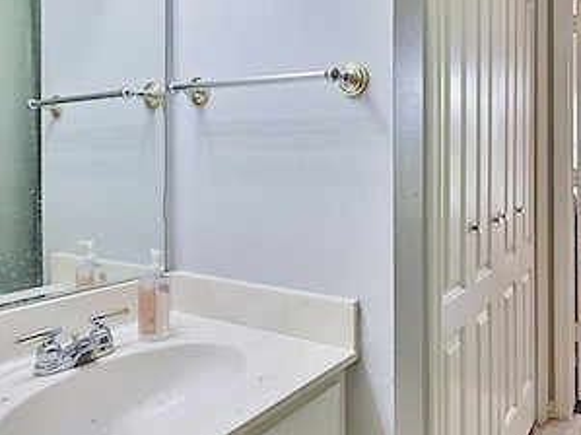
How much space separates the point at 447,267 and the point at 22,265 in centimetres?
99

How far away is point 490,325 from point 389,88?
989 mm

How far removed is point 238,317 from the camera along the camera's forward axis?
1312 millimetres

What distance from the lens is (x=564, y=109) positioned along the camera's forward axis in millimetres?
2114

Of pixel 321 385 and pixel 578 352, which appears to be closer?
pixel 321 385

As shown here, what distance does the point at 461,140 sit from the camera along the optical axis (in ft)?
4.28

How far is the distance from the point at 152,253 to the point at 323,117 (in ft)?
1.91

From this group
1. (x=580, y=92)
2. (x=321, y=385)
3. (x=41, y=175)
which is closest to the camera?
(x=321, y=385)

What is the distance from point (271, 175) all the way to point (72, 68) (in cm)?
56

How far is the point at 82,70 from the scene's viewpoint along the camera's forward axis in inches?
51.6

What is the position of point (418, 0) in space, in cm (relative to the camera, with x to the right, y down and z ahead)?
(28, -48, 101)

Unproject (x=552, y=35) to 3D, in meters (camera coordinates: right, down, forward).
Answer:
(1.24, -0.86, 2.09)

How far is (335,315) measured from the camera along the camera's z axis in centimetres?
112

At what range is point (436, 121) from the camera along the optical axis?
1.10 metres

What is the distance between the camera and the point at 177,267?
57.7 inches

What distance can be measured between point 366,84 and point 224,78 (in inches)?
16.9

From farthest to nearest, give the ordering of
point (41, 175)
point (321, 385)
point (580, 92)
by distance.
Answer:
1. point (580, 92)
2. point (41, 175)
3. point (321, 385)

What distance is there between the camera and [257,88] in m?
1.22

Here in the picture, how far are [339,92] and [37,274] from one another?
80 cm

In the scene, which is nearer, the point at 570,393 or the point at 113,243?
the point at 113,243

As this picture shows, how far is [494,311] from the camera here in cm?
164

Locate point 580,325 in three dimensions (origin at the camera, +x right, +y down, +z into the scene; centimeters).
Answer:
(144, 53, 235)

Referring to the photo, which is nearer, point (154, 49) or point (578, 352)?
point (154, 49)
